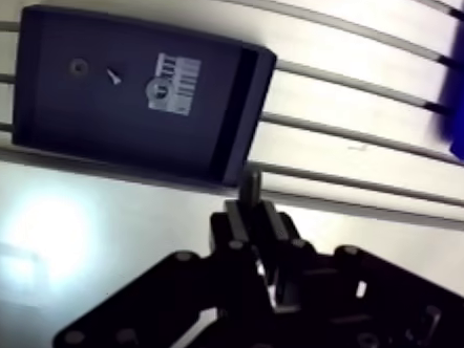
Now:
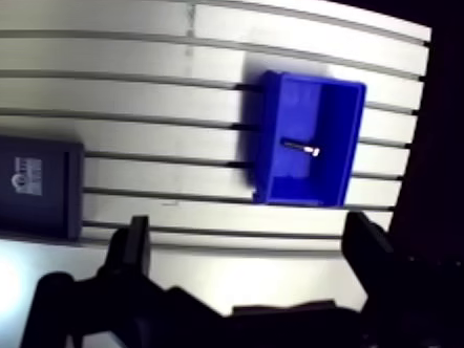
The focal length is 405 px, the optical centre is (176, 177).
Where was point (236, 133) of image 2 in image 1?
[443, 69]
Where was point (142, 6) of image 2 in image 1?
out of view
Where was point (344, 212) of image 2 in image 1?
out of view
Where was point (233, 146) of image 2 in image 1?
[437, 84]
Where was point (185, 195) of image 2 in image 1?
[377, 139]
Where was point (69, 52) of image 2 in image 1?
out of view
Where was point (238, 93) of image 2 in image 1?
[453, 21]
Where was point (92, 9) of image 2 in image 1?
out of view
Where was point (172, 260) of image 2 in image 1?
[342, 221]
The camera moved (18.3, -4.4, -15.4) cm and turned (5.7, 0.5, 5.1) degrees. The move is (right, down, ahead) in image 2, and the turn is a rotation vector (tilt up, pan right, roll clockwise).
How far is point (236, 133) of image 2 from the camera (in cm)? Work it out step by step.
Match in image 1: (443, 69)
Lens distortion: too large to triangulate
Depth ≈ 49.8 cm
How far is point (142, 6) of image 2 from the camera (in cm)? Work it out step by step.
Match in image 1: out of view, so can't triangulate
Depth ≈ 43.7 cm
